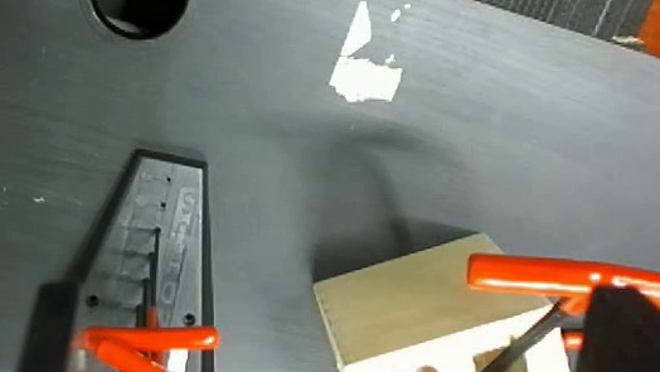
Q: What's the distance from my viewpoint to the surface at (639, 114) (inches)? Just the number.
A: 29.7
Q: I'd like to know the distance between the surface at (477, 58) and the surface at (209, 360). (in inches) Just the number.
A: 12.3
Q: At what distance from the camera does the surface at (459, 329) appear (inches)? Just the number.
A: 24.7
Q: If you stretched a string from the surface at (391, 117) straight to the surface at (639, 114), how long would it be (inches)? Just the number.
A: 7.3
